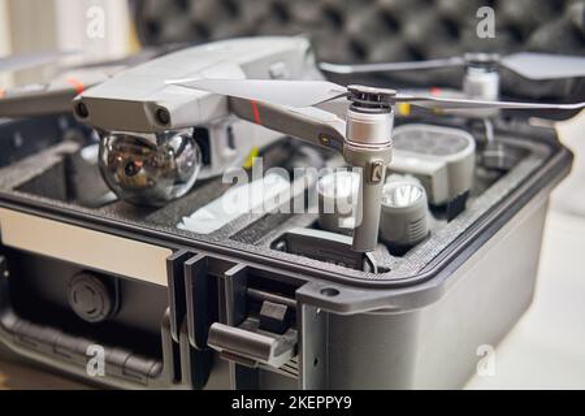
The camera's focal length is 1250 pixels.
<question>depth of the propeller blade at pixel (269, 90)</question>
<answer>27.2in</answer>
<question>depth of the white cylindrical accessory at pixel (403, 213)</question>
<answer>29.3in</answer>
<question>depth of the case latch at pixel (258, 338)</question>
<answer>26.8in</answer>
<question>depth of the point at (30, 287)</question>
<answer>32.5in</answer>
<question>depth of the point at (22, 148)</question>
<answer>36.3in</answer>
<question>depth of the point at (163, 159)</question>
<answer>29.6in</answer>
